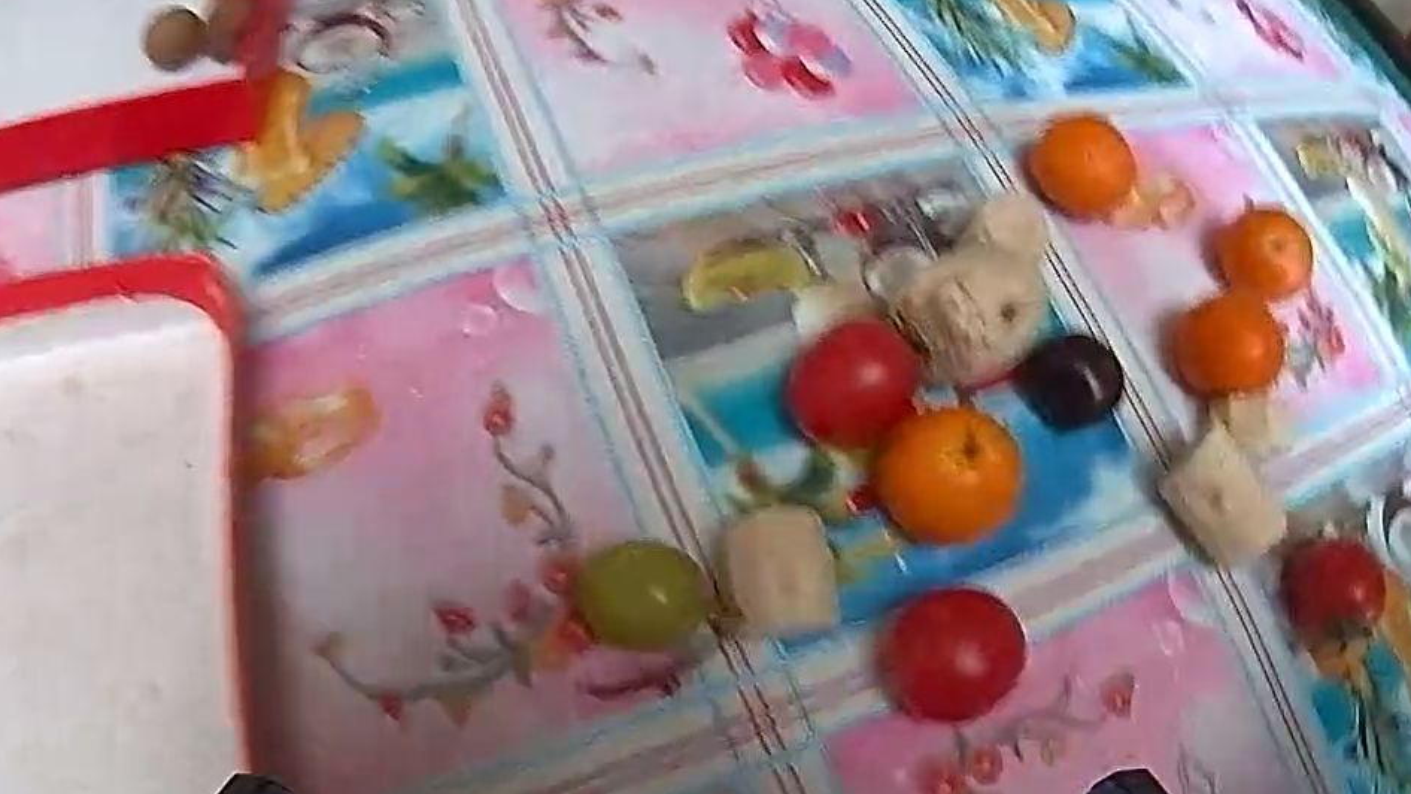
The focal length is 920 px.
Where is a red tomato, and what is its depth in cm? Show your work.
Position in the image: (955, 648)
Edge pixels: (953, 587), (953, 723)
Apparent size = 723 − 587 = 136 px
Real size ≈ 3.1 cm
Depth = focal length × real size ÷ apparent size = 920 × 3.1 ÷ 136 = 21.0 cm
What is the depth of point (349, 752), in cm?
19.7
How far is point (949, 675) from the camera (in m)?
0.195
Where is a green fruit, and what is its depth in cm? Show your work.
Position in the image: (640, 593)
Edge pixels: (573, 596), (712, 596)
Apparent size = 712 − 573 = 139 px
Real size ≈ 3.1 cm
Depth = focal length × real size ÷ apparent size = 920 × 3.1 ÷ 139 = 20.5 cm
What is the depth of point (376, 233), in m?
0.247
